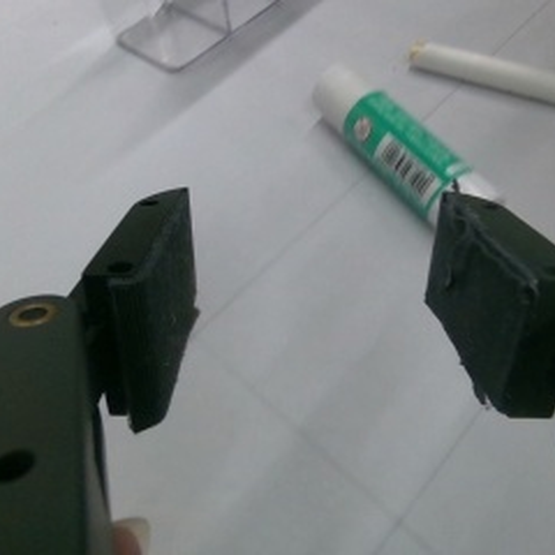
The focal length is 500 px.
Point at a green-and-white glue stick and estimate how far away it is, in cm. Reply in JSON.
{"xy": [422, 167], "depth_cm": 18.8}
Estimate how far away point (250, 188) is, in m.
0.222
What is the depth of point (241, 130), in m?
0.241
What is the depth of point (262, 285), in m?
0.195
